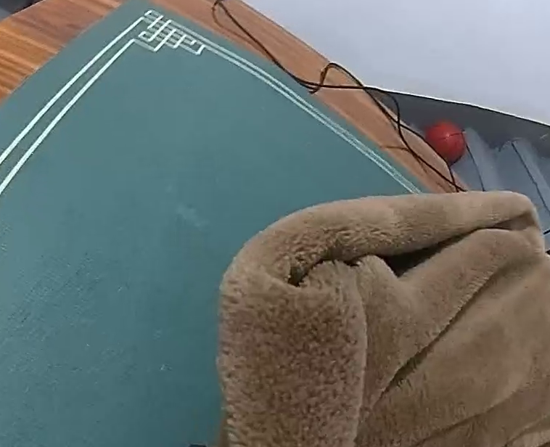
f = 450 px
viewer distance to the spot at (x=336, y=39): 1.80 m.
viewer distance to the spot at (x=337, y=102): 0.57 m.
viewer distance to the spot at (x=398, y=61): 1.83 m.
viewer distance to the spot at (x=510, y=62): 1.73 m.
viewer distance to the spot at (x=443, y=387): 0.13 m.
